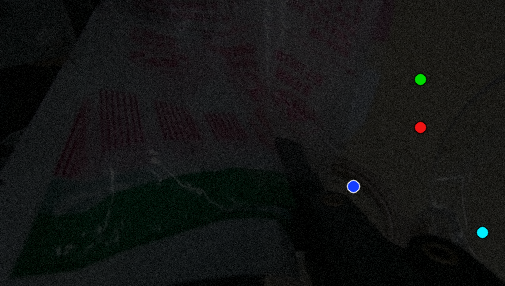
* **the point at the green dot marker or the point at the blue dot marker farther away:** The point at the green dot marker.
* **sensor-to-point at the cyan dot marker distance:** 7.8 inches.
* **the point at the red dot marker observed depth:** 10.3 inches.
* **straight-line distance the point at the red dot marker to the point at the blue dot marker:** 6.6 inches.
